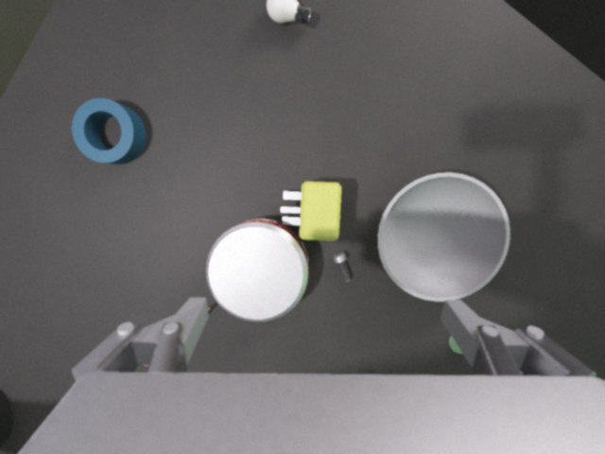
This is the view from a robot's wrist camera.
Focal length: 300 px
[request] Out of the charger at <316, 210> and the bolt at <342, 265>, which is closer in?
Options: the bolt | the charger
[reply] the charger
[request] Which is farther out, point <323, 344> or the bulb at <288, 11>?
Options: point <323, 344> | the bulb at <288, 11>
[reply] point <323, 344>
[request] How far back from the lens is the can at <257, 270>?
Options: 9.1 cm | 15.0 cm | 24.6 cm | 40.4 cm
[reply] 24.6 cm
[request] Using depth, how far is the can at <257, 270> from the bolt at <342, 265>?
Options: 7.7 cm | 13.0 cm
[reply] 7.7 cm
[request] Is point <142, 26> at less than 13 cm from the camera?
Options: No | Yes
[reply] No
